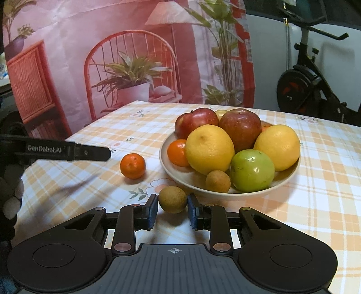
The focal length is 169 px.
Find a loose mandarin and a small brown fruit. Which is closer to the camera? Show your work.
Loose mandarin: pixel (132, 165), depth ≈ 21.9 cm
Small brown fruit: pixel (172, 199), depth ≈ 13.3 cm
Compare the depths: 13.3 < 21.9
Answer: small brown fruit
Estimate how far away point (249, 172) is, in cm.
15.1
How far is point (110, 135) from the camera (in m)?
0.390
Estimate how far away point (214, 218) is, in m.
0.081
